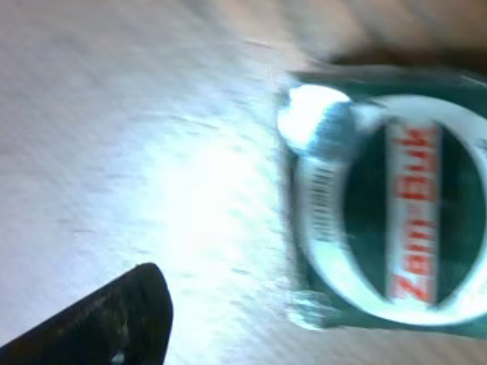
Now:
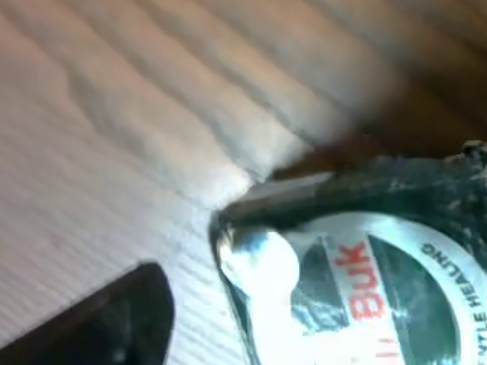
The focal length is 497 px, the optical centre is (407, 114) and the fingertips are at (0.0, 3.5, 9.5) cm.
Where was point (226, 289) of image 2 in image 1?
[279, 145]
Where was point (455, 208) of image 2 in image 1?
out of view
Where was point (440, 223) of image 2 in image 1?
out of view
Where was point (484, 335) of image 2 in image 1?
out of view
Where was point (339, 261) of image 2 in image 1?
[400, 141]
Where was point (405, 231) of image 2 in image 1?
[471, 124]
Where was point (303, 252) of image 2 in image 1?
[368, 126]
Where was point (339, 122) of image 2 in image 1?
[410, 25]
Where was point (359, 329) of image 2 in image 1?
[400, 207]
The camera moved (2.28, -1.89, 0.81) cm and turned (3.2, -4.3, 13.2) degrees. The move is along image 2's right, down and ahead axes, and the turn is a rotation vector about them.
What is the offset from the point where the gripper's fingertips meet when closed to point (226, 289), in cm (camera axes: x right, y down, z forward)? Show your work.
Same point in image 1: (279, 145)
Lens distortion: small
With the camera's turn undone = (279, 145) rotated by (-3.2, 4.3, -13.2) degrees = (331, 196)
Parallax in x = 331 - 226 = 105 px
Pixels from centre = 331 - 407 = -76 px
Depth = (focal length · move right - pixels from centre · move ahead) / parallax = (497 · 2.28 - (-76) · 0.81) / 105 = (1133.16 - (-61.56)) / 105 = 1194.72 / 105 = 11.4 cm
Right of the camera = (x - centre x) · depth / focal length = (226 - 407) · 11.4 / 497 = -4.2 cm
Down from the camera = (y - centre y) · depth / focal length = (289 - 114) · 11.4 / 497 = 4.0 cm
Offset = (right, down, depth) - fingertips = (-4.2, 4.0, 11.4) - (0.0, 3.5, 9.5) = (-4.2, 0.5, 1.9) cm
Would closing now pinch that exact spot? maybe
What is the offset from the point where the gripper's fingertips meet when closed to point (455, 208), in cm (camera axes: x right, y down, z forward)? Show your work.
Same point in image 1: out of view, so can't triangulate
Depth by eye ≈ 9.4 cm
Right of the camera = (x - centre x) · depth / focal length = (455 - 407) · 9.4 / 497 = 0.9 cm
Down from the camera = (y - centre y) · depth / focal length = (208 - 114) · 9.4 / 497 = 1.8 cm
Offset = (right, down, depth) - fingertips = (0.9, 1.8, 9.4) - (0.0, 3.5, 9.5) = (0.9, -1.7, -0.1) cm
Would closing now pinch that exact spot? maybe
